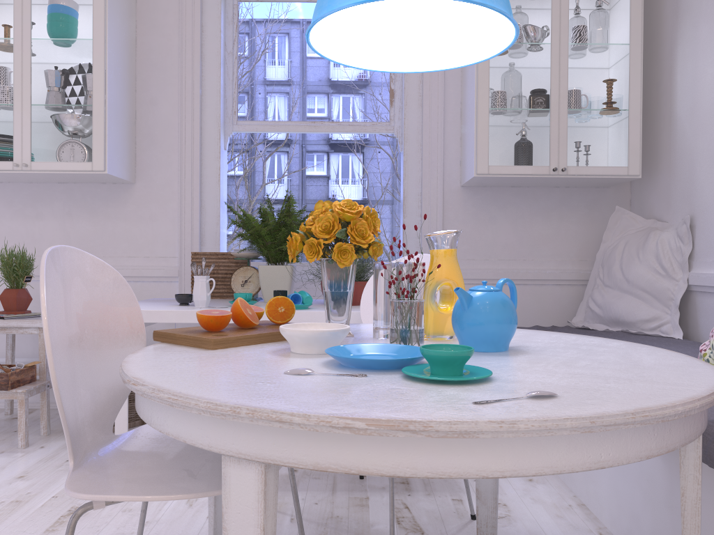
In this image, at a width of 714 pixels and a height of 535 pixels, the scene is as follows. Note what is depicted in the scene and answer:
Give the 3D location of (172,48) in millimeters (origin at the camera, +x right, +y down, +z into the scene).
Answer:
(-1016, -1208, 3406)

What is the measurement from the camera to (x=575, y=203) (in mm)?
3423

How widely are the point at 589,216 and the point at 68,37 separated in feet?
9.35

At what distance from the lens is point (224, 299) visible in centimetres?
310

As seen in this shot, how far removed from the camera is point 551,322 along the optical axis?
3430 millimetres

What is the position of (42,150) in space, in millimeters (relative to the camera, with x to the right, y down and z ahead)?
(-1532, -570, 3016)

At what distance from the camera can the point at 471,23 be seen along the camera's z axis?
1.82 m

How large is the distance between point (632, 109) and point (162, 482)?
9.28 feet

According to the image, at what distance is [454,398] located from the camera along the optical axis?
852mm

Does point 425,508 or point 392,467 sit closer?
point 392,467

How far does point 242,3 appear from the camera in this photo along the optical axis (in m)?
3.55

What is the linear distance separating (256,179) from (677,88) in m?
4.63

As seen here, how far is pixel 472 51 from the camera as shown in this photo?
6.06ft

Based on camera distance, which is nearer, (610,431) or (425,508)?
(610,431)

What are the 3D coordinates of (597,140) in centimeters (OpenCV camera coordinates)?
(118, -62, 303)

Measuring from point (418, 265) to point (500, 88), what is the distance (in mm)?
1818

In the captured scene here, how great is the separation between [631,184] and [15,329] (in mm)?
3232

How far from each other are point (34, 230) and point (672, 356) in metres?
3.27

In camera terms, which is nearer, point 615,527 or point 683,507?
point 683,507

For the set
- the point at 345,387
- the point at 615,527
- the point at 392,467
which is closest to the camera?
the point at 392,467

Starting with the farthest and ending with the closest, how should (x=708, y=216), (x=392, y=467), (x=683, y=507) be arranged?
(x=708, y=216)
(x=683, y=507)
(x=392, y=467)

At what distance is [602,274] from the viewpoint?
126 inches

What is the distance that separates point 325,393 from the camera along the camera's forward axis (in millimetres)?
872
